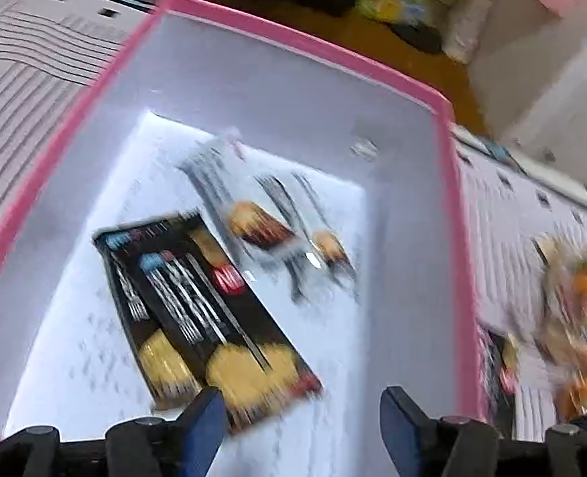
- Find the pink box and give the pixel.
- 452,243
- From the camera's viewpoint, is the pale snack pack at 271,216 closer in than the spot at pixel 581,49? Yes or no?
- yes
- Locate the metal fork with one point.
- not in frame
